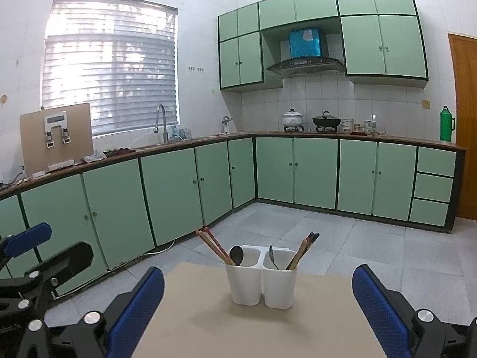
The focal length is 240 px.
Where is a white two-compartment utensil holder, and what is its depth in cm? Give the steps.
Pixel: (257, 275)
Edges: (227, 273), (295, 279)
Size in pixels = √((295 − 227)² + (279 − 273)²) = 68 px
Actual size ≈ 13.6 cm
Distance = focal length × actual size / size in pixels = 240 × 13.6 / 68 = 48.0 cm
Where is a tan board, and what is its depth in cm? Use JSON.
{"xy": [78, 118], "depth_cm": 113.9}
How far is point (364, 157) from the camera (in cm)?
188.6
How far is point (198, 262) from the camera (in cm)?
152.1
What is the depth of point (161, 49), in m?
1.841
